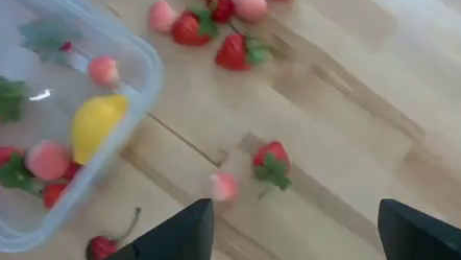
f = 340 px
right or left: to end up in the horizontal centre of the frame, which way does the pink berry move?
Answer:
right
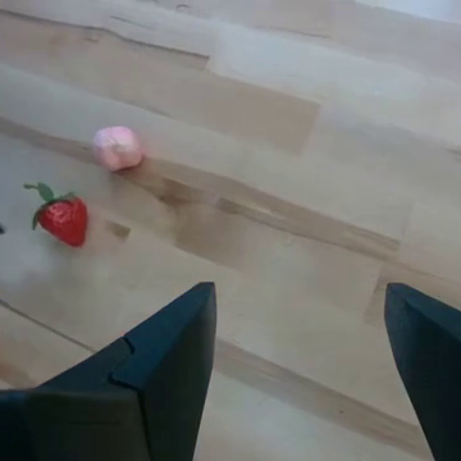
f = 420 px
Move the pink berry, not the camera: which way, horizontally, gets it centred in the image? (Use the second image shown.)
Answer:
right
